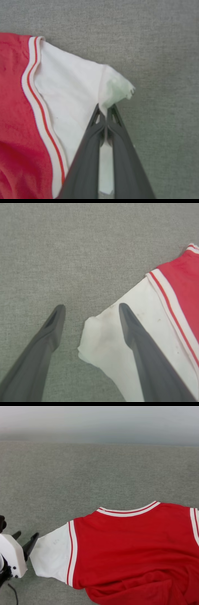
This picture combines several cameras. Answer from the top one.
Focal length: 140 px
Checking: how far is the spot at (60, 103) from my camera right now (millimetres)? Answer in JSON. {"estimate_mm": 139}
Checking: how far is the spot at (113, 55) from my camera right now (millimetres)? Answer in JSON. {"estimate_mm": 129}
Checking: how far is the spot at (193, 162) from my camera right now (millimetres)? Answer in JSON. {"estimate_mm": 116}
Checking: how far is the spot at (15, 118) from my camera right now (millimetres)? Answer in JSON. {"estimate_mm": 148}
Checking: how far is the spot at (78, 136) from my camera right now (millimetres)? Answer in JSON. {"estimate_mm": 135}
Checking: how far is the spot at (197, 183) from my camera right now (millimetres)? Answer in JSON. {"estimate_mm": 115}
